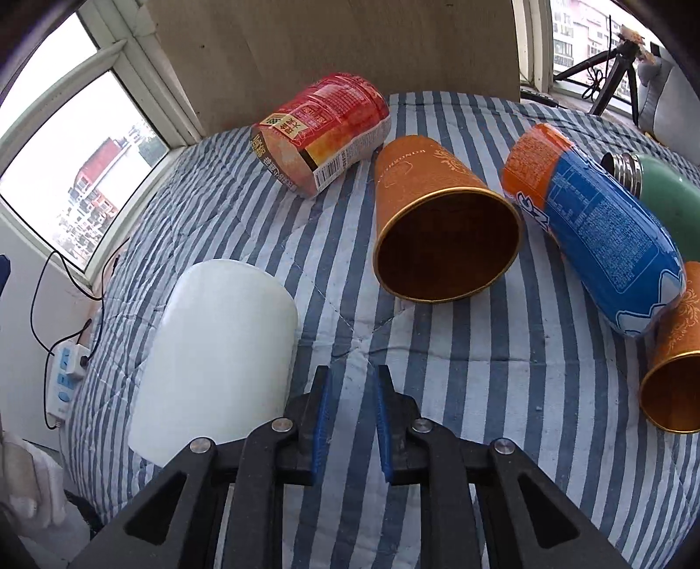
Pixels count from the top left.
the spot at pixel [307, 502] depth from viewpoint: 11.1 cm
the spot at pixel [259, 457] depth from viewpoint: 6.3 cm
the spot at pixel [438, 441] depth from viewpoint: 7.1 cm
